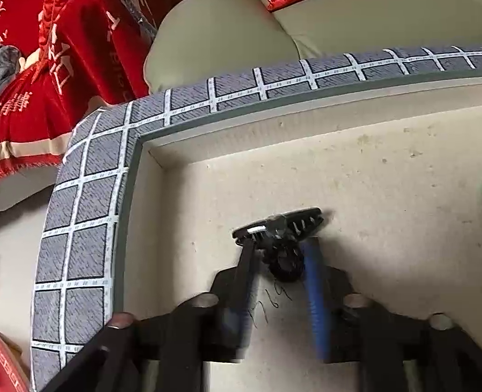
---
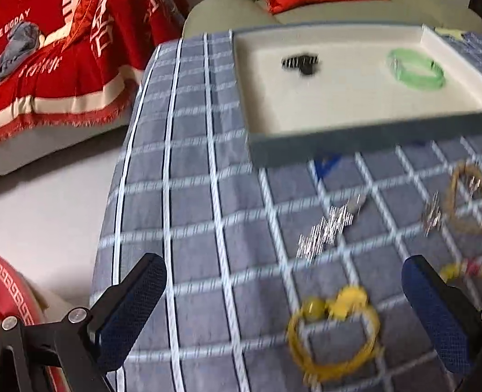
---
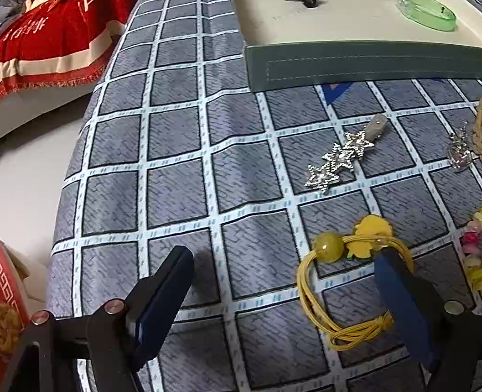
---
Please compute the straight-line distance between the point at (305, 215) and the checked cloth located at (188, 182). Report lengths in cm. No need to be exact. 6
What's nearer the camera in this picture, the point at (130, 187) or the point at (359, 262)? point at (359, 262)
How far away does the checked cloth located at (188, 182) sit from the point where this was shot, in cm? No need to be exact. 15
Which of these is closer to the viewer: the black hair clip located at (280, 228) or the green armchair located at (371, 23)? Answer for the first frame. black hair clip
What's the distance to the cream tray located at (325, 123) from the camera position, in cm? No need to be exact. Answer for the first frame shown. 16
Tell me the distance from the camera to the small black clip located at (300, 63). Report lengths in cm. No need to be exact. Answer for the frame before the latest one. 27
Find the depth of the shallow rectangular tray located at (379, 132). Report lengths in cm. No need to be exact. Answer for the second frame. 19
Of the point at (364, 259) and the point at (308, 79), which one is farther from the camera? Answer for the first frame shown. point at (308, 79)
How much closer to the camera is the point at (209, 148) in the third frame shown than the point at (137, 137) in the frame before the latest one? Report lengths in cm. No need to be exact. 10
